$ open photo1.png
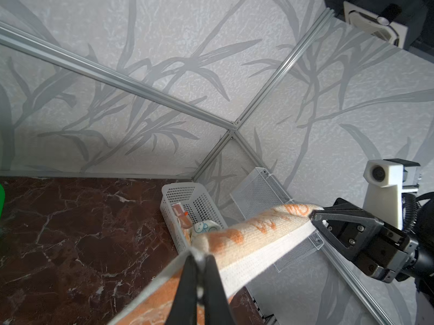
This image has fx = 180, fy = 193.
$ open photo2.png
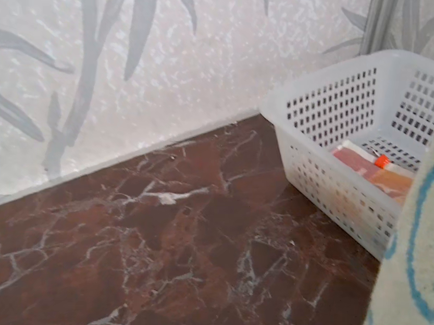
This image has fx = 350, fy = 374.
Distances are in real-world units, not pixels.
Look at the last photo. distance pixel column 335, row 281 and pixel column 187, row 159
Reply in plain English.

Straight line: 10.3 inches.

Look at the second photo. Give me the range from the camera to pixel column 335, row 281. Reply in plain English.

It's roughly 13.7 inches from the lens.

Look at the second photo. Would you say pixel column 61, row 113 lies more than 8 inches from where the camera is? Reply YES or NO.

YES

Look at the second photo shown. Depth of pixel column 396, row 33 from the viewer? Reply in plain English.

About 26.4 inches from the camera.

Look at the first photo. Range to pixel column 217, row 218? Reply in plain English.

Roughly 33.7 inches from the viewpoint.

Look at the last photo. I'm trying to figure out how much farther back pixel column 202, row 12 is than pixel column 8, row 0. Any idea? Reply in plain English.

My estimate is 4.5 inches.

